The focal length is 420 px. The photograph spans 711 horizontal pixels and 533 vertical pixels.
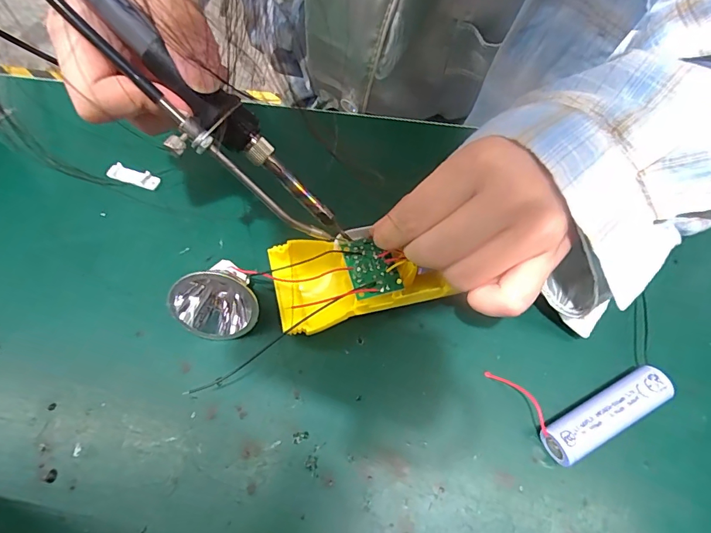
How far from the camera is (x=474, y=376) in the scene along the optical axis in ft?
0.727

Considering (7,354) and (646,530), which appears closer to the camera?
(646,530)

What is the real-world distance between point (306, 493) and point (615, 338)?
0.593 feet

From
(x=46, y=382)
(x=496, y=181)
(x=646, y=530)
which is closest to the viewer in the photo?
(x=496, y=181)

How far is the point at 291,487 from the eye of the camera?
19.6 cm

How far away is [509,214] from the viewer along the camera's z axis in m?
0.167

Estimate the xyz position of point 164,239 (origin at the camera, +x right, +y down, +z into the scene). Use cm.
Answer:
(-11.8, -1.7, 26.1)

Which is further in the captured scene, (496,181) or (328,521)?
(328,521)

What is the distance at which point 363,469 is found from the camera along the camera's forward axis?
20.0cm

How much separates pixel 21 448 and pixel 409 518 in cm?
18.8

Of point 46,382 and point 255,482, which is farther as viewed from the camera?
point 46,382

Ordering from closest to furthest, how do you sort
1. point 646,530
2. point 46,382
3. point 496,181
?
point 496,181 < point 646,530 < point 46,382

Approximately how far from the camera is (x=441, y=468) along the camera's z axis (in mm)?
200

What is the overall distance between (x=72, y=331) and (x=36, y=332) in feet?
0.063

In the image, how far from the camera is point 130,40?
0.572 ft

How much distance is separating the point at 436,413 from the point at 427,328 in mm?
45

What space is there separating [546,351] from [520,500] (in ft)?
0.250

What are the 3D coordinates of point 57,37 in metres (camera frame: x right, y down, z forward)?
(-0.120, -0.092, 0.170)

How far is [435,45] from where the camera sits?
29.1 cm

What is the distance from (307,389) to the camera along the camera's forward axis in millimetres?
217

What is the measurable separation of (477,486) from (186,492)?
135 mm

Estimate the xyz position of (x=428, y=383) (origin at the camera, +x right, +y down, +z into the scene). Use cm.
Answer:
(3.8, 6.1, 21.9)

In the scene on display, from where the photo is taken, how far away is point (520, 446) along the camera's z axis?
20.6 cm
